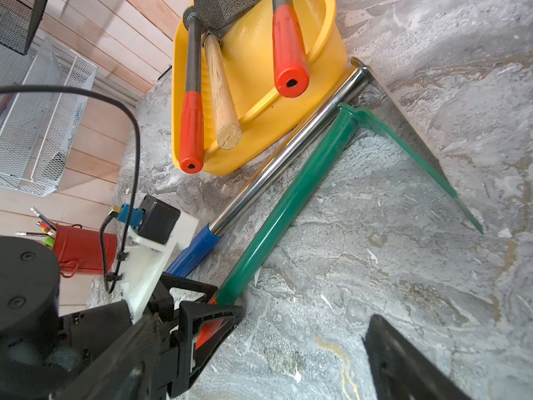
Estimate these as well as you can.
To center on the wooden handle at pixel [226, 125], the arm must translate left.
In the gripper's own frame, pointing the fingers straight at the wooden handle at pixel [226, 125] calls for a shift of 0.035 m left and 0.040 m up.
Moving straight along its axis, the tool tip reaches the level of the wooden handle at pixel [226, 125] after 0.161 m.
